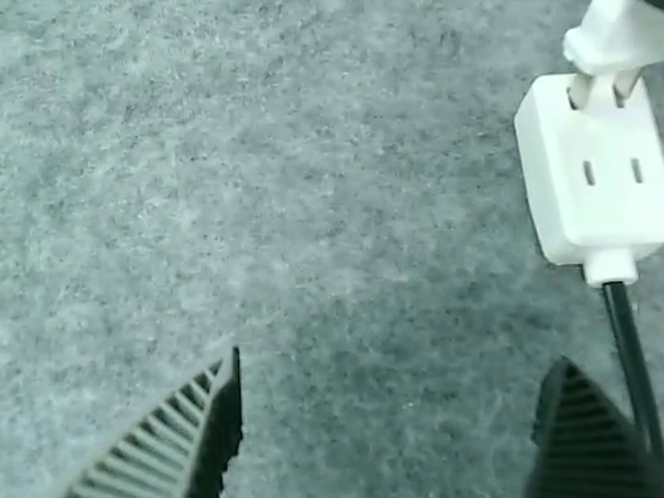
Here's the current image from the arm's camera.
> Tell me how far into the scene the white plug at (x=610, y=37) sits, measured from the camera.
12.1 cm or so.
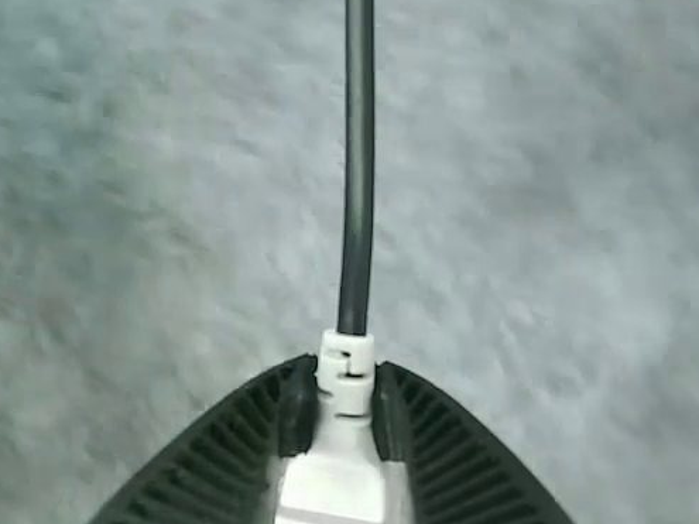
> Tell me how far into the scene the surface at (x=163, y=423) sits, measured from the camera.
23.3 cm or so.
